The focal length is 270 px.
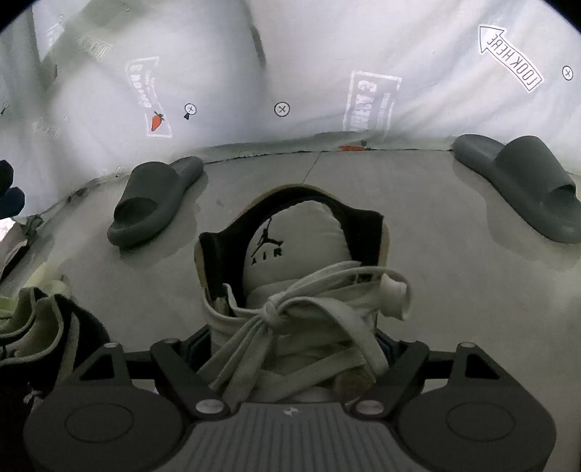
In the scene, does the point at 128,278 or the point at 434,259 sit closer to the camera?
the point at 434,259

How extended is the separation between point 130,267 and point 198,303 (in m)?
0.14

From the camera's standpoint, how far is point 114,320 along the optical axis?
0.785ft

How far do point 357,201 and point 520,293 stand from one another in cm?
20.1

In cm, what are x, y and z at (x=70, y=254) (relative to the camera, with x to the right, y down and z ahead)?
(-43.8, -1.4, 39.2)

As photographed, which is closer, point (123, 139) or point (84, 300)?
point (84, 300)

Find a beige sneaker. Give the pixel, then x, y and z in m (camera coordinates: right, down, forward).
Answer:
(301,254), at (0.002, -0.003, 0.102)

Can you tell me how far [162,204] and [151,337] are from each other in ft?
0.65

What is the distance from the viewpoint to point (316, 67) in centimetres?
34.6

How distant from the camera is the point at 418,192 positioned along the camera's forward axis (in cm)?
29.3

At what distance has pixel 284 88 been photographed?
38.6 cm

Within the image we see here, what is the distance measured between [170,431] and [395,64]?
0.46 m

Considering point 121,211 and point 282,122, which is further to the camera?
point 282,122

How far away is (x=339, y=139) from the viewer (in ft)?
1.39

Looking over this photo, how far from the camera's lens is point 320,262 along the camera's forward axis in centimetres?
10.0

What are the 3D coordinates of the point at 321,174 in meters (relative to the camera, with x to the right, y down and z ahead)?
(0.035, -0.122, 0.366)

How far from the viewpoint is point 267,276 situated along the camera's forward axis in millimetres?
104

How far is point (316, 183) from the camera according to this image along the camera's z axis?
349mm
